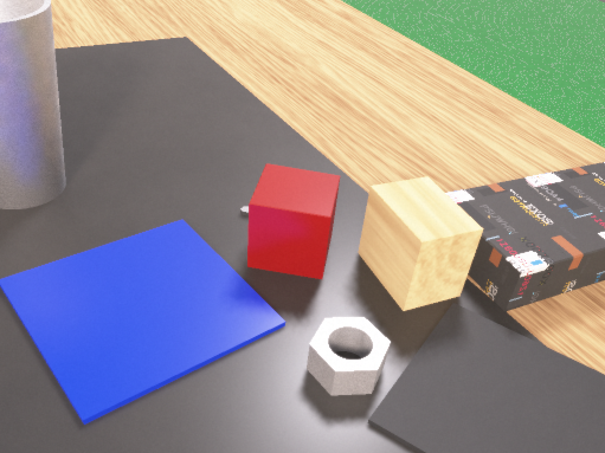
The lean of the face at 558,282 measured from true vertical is 0 degrees.
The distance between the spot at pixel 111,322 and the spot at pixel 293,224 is 3.9 inches.
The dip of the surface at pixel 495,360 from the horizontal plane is 0 degrees.
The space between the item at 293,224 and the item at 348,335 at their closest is 1.8 inches.
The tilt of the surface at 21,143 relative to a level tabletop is 84 degrees.
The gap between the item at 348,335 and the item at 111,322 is 0.8 inches.
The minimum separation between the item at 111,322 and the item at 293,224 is 0.4 inches.
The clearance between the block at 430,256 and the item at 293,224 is 0.7 inches.
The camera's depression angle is 35 degrees.
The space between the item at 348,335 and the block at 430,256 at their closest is 1.4 inches.
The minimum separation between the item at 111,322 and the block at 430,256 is 2.5 inches.
